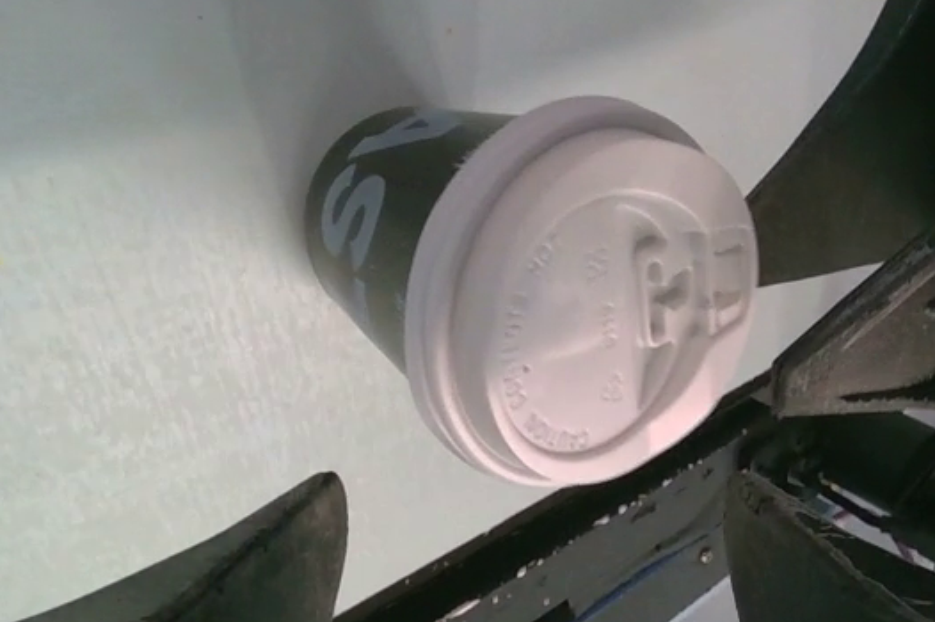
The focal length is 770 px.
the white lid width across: 8.5 cm
